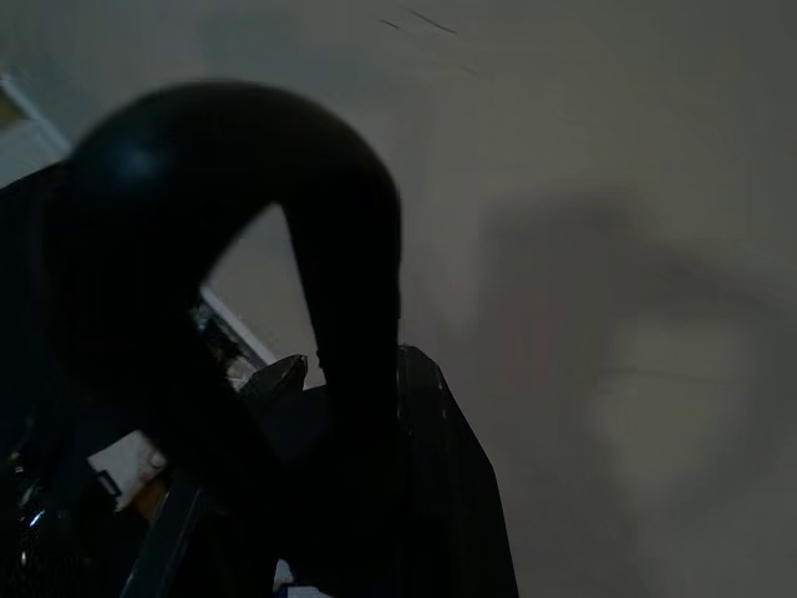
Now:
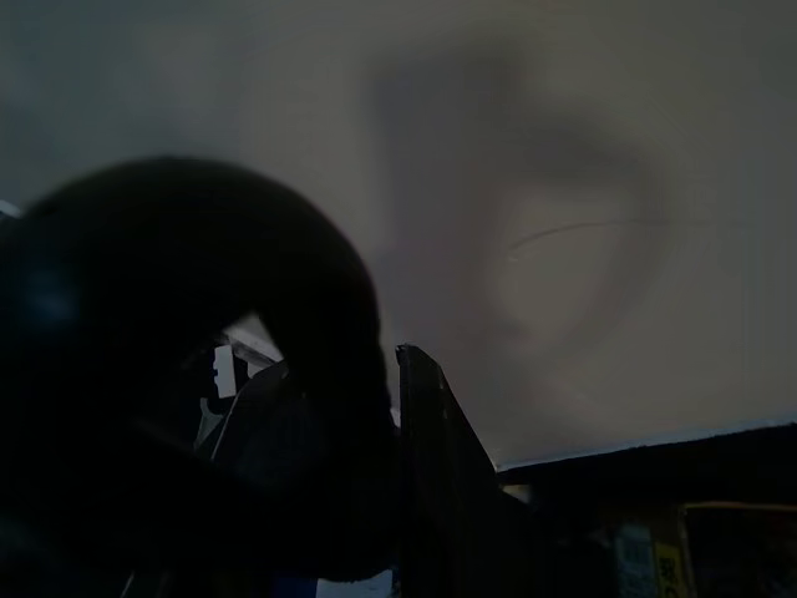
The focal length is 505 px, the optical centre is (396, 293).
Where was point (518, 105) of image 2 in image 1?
[601, 193]
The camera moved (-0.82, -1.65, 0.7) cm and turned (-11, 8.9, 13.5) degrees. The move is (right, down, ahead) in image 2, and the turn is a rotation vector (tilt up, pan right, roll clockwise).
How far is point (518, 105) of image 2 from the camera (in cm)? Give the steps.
Same point in image 1: (601, 193)
Lens distortion: small
With the camera's turn undone = (601, 193) rotated by (11, -8.9, -13.5) degrees = (485, 57)
Disparity in y = 57 − 105 = -48 px
Pixels from centre = 57 − 293 = -236 px
Depth = (focal length × move down − pixels from centre × move ahead) ÷ disparity = (505 × (-1.65) − (-236) × 0.7) ÷ (-48) = (-833.25 − (-165.2)) ÷ (-48) = -668.05 ÷ (-48) = 13.9 cm
